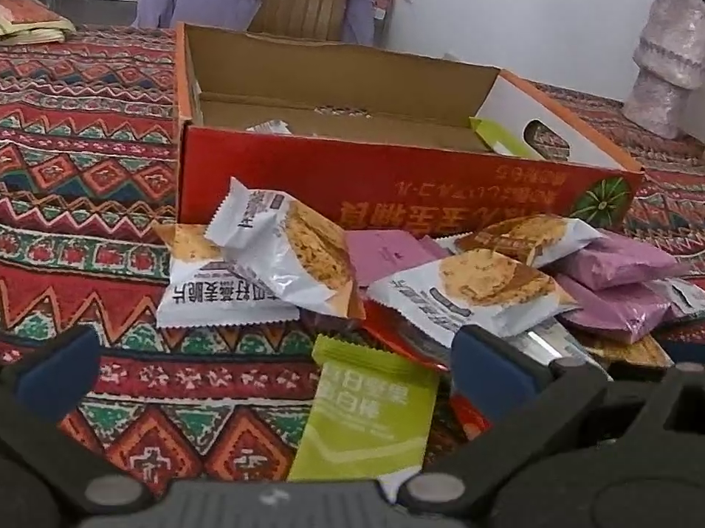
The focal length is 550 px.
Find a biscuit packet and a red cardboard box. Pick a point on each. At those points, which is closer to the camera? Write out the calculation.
Biscuit packet: pixel (280, 243), depth ≈ 21.9 cm
Red cardboard box: pixel (382, 150), depth ≈ 29.0 cm
Compare the depths: 21.9 < 29.0
Closer to the camera: biscuit packet
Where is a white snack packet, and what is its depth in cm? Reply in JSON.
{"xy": [489, 290], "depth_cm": 21.6}
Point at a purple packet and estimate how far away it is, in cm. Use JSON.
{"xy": [616, 260], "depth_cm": 27.0}
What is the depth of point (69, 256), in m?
0.273
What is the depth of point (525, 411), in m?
0.074
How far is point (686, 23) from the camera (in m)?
0.660
